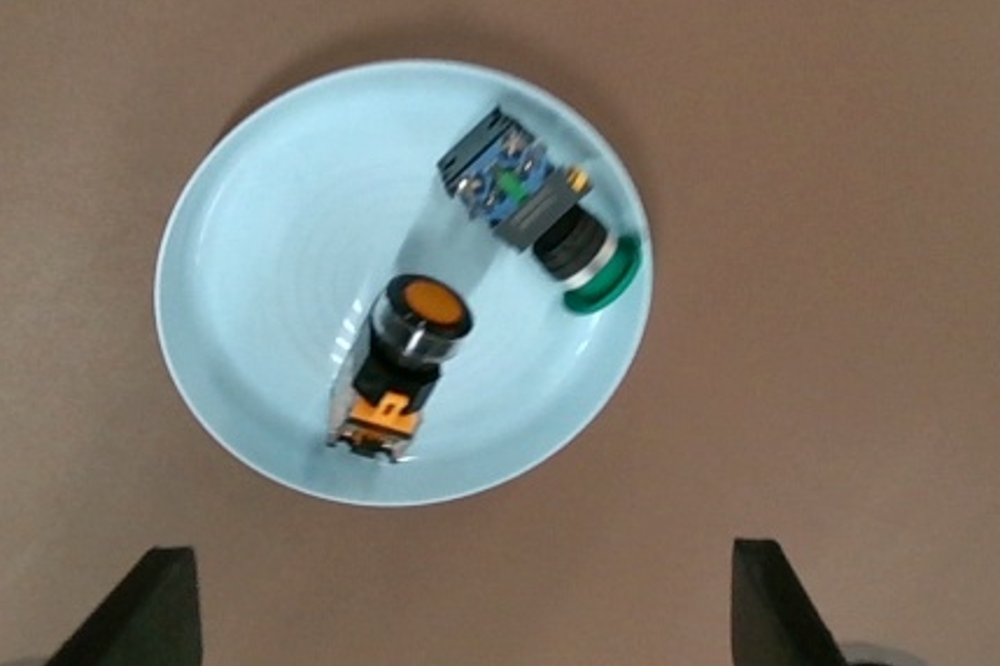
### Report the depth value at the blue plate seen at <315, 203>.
13.2 in

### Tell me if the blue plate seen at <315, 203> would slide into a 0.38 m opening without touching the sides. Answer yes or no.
yes

